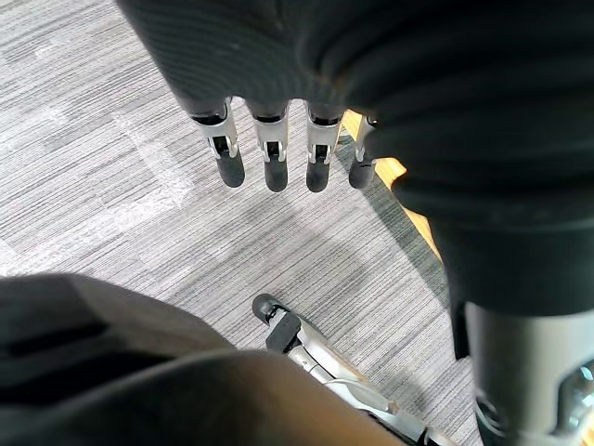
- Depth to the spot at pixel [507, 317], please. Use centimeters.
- 6.9 cm
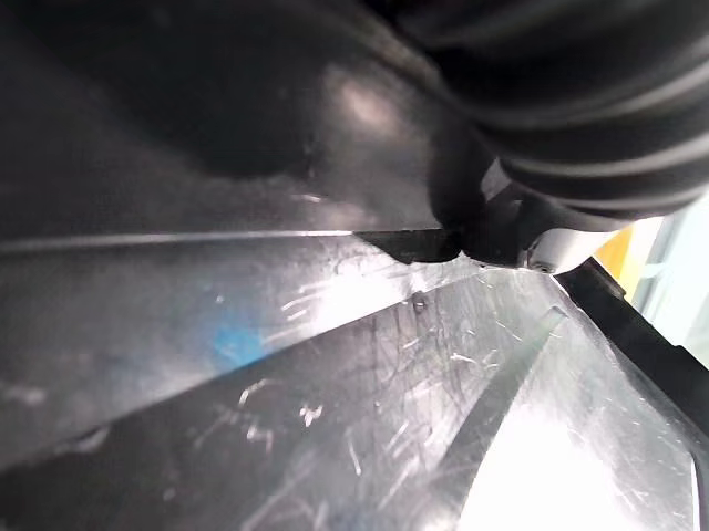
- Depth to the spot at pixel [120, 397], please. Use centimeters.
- 5.9 cm
